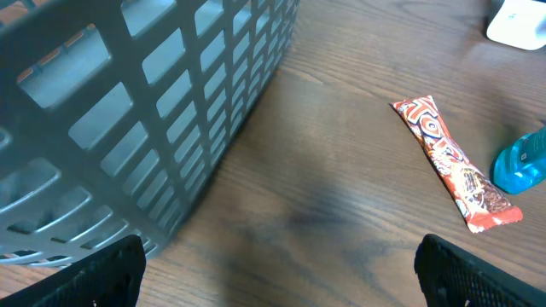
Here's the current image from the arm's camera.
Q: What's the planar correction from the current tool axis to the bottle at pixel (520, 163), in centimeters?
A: Right by 24.6 cm, down by 5.7 cm
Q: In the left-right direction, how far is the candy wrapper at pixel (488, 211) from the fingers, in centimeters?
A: Right by 21.4 cm
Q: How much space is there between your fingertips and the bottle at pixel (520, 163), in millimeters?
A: 305 mm
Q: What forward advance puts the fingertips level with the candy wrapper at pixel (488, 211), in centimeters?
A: 15.1 cm
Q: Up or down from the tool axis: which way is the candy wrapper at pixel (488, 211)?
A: Down
